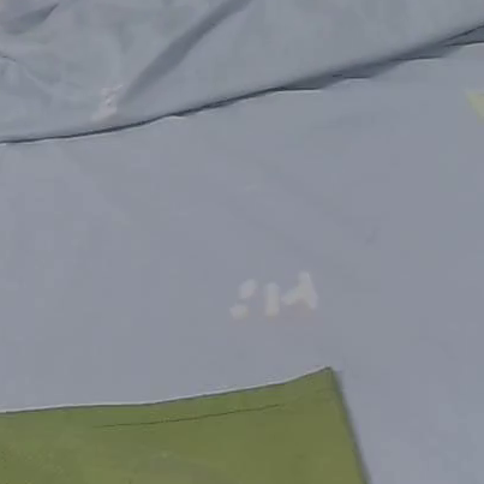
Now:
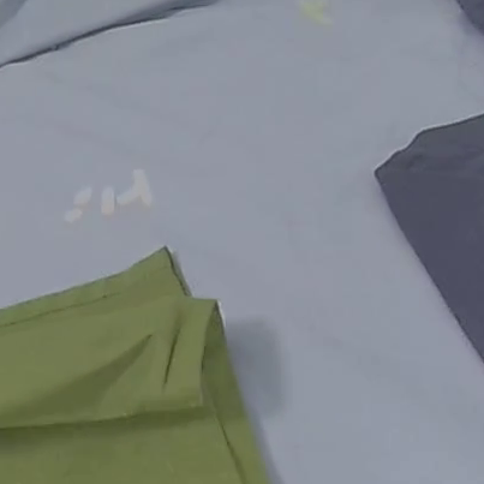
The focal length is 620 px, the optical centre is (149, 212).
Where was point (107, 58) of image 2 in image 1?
[269, 126]
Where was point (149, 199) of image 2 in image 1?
[313, 305]
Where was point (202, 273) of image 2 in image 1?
[361, 398]
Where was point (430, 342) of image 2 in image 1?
out of view
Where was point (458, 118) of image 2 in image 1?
out of view
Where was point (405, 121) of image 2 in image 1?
out of view
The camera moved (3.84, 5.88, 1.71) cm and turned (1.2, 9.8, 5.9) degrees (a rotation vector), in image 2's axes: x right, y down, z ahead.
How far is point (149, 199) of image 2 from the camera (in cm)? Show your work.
In image 1: (313, 305)
Lens distortion: small
With the camera's turn undone = (313, 305) rotated by (-1.2, -9.8, -5.9) degrees = (213, 304)
Disparity in y = 304 - 199 = 105 px
Pixels from centre = 304 - 212 = 92 px
Depth = (focal length * move down - pixels from centre * move ahead) / disparity = (620 * 5.88 - 92 * 1.71) / 105 = (3645.6 - 157.32) / 105 = 3488.28 / 105 = 33.2 cm
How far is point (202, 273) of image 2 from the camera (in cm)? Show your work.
In image 1: (361, 398)
Lens distortion: too large to triangulate
Depth by eye: about 28.2 cm
